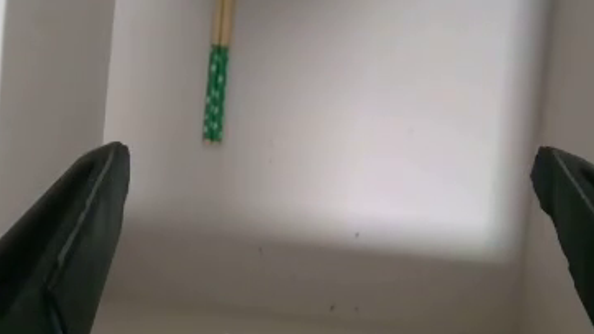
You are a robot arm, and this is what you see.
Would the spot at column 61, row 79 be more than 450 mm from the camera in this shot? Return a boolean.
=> False
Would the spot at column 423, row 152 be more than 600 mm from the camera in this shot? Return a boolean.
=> False
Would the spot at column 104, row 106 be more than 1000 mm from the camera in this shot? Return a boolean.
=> False
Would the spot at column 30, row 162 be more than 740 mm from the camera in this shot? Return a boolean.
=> False
